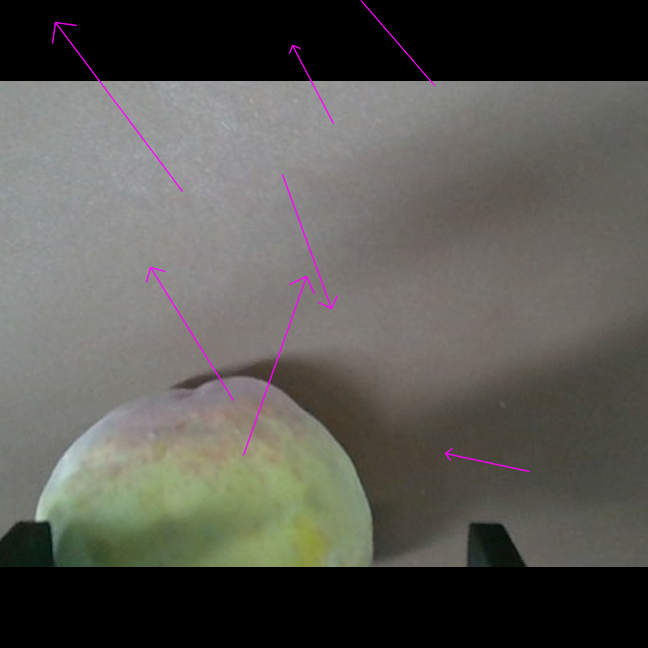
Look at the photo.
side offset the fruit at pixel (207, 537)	left by 0.4 inches
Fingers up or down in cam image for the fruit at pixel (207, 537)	up
